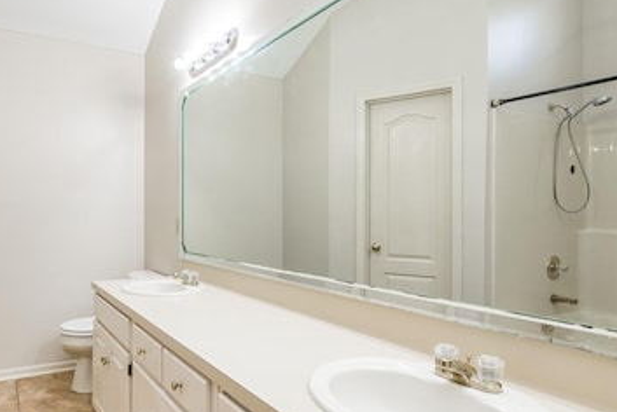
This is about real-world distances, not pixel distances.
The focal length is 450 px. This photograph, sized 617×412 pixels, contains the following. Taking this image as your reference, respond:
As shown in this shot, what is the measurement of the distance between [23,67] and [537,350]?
11.6ft

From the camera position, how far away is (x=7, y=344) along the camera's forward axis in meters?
3.02

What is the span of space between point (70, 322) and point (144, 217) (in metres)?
0.98

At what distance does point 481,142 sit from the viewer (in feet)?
3.85

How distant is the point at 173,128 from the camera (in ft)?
9.79

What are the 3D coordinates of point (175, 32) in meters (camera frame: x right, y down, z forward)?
(-0.89, -1.14, 3.01)

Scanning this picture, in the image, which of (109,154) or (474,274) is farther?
(109,154)

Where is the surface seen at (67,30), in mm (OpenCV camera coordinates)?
(-1751, -1257, 3259)

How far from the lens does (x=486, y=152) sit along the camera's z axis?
116 centimetres

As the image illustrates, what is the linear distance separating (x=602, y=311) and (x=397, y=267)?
1.77 feet

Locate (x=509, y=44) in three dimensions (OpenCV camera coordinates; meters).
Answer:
(0.47, -0.38, 1.13)

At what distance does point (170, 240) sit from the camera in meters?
3.02

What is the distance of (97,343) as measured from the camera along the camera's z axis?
2.26 meters

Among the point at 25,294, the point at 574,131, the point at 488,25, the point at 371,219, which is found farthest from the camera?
the point at 25,294

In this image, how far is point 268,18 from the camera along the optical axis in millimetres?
2023

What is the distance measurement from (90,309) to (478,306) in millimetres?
3065

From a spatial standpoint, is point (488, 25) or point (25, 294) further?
point (25, 294)

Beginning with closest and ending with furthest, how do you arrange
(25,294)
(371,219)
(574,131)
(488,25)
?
(574,131)
(488,25)
(371,219)
(25,294)

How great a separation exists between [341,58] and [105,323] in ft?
5.32

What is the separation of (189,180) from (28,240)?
1425 mm

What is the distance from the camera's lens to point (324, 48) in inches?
66.3

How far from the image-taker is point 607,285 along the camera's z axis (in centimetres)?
92
